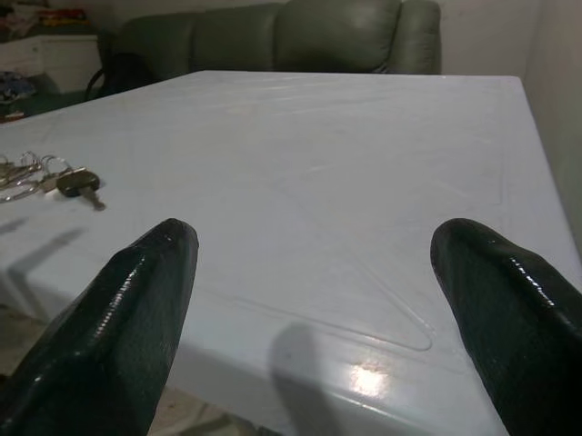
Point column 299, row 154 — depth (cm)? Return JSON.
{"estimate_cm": 35.3}
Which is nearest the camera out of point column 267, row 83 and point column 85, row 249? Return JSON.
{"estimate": "point column 85, row 249"}
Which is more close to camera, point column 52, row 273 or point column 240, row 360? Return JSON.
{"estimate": "point column 240, row 360"}
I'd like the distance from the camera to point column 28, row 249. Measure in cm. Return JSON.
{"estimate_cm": 23.2}
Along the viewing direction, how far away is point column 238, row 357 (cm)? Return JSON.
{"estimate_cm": 14.7}
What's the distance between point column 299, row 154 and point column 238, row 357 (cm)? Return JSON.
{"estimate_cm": 23.8}
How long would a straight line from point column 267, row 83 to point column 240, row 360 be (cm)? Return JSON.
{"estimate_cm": 72.0}
